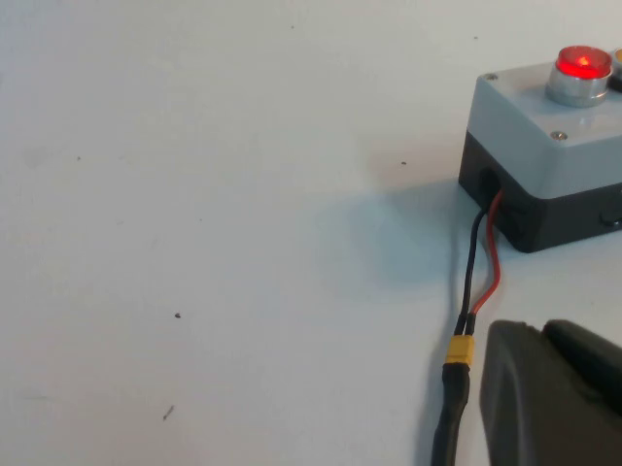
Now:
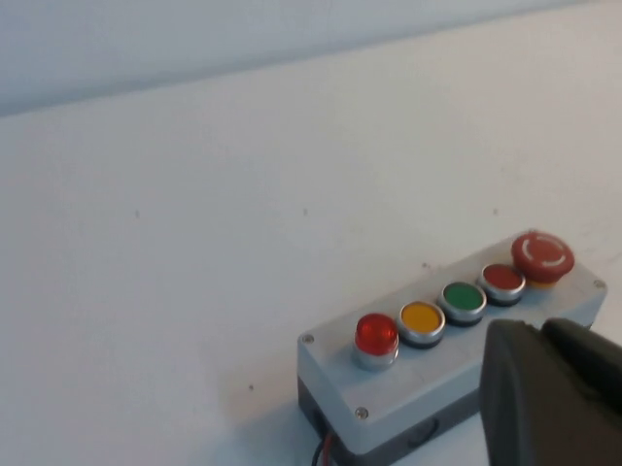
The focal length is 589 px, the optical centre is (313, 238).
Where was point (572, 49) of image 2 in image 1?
out of view
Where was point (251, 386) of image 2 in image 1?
[403, 162]
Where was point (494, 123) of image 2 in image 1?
out of view
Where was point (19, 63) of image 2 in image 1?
out of view
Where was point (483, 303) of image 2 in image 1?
out of view
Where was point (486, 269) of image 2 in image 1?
out of view
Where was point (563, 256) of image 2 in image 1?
out of view
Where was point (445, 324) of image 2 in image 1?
out of view
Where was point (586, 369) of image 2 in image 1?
on the gripper
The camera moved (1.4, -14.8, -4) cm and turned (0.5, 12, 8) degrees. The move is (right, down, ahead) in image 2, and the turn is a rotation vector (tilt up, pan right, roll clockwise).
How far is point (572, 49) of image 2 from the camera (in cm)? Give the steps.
Same point in image 1: out of view, so can't triangulate
Estimated depth ~ 71.7 cm
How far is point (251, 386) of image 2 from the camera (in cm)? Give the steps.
Same point in image 1: (403, 162)
Lens distortion: small
Without the rotation = (403, 162) rotated by (-0.5, -12, -8) degrees = (268, 165)
Parallax in y = 165 - 386 = -221 px
Pixels from centre = 165 - 238 = -73 px
Depth = (focal length * move down - pixels from centre * move ahead) / parallax = (589 * (-14.8) - (-73) * (-4)) / (-221) = (-8717.2 - 292) / (-221) = -9009.2 / (-221) = 40.8 cm
